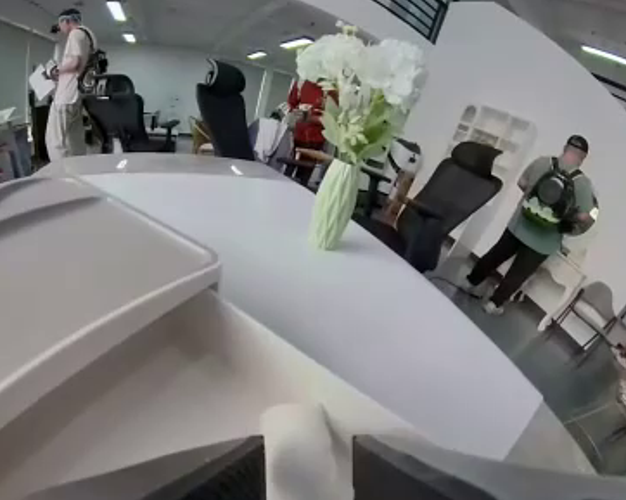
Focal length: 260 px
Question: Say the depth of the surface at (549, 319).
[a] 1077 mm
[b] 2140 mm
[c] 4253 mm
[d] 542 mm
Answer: b

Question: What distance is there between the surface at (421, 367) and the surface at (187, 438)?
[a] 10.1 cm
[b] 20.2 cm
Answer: b

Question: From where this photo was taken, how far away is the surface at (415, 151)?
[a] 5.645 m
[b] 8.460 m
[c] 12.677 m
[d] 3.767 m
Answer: d

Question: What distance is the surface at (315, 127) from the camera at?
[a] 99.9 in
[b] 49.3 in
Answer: a

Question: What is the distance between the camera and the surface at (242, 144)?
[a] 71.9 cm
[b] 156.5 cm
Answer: b

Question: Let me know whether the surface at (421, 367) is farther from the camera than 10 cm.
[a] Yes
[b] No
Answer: a

